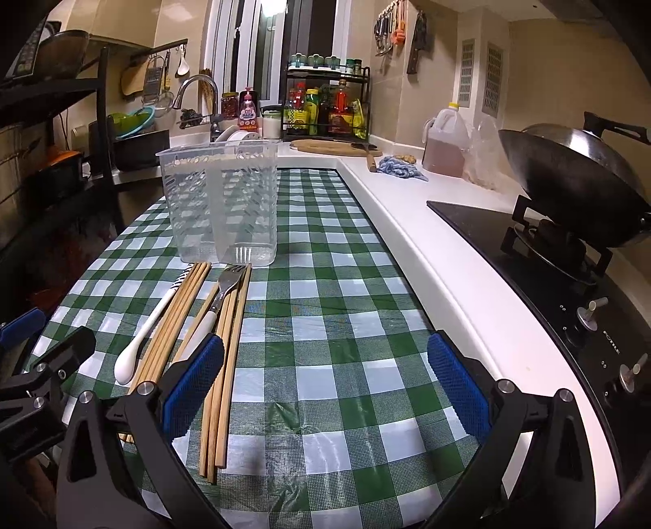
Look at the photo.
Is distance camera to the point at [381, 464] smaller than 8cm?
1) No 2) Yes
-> 1
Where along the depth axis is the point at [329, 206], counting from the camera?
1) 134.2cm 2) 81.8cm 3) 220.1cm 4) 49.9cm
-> 4
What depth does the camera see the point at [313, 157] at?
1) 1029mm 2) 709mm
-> 2
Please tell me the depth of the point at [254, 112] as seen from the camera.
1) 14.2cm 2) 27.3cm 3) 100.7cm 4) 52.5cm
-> 3
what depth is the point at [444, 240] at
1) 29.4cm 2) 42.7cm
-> 1
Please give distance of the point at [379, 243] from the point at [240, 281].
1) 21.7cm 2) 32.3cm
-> 1
